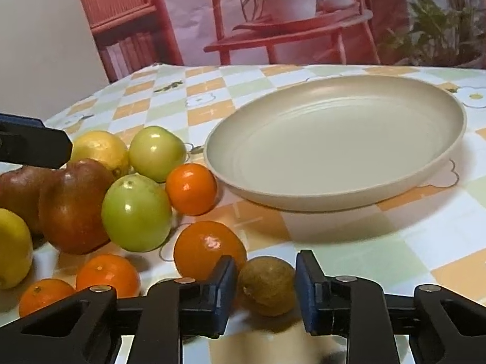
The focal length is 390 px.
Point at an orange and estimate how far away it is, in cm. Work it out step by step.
Location: (205, 241)
Endpoints: (173, 258), (239, 240)
Span in pixels = √((239 − 173)² + (258 − 240)²) = 68 px
Actual span ≈ 3.5 cm
Distance = focal length × actual span / span in pixels = 390 × 3.5 / 68 = 20.1 cm
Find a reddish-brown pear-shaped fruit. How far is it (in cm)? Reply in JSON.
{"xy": [70, 200], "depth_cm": 22.8}
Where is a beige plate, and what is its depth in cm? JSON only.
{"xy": [342, 141], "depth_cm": 29.4}
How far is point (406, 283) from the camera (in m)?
0.169
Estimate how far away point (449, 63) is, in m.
1.042
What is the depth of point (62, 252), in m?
0.254
